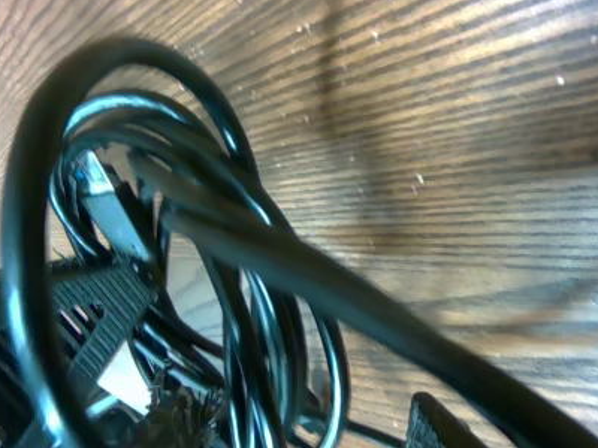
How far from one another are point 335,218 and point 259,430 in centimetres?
7.0

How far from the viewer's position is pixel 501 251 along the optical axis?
0.121m

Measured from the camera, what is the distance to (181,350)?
0.165 metres

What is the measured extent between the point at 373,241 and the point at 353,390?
9.2cm

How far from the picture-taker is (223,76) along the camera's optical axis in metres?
0.159

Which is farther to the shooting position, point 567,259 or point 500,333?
point 500,333

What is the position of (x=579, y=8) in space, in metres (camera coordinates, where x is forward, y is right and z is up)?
(0.084, 0.049, 0.038)

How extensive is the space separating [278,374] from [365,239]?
52mm

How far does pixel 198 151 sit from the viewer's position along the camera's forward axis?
11.8 centimetres

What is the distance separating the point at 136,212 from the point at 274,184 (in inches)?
1.89

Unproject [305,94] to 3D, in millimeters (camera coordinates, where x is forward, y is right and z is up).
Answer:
(139, 2, 37)

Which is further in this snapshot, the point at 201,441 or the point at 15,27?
the point at 15,27

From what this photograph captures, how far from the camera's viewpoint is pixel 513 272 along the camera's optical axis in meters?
0.122

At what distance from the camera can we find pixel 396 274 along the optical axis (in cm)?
15.3

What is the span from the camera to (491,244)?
4.82 inches

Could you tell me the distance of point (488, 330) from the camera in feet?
0.455

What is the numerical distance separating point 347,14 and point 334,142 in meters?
0.037

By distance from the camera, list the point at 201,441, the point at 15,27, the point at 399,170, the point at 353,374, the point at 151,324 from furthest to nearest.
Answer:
the point at 15,27
the point at 353,374
the point at 151,324
the point at 399,170
the point at 201,441

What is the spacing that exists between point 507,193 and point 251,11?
8.4 cm

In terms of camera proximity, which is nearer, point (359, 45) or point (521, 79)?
point (521, 79)

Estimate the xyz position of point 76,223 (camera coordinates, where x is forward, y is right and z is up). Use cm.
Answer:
(15.2, -6.9, 0.0)

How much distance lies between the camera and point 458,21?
99mm

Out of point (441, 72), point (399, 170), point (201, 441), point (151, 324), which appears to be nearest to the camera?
point (201, 441)
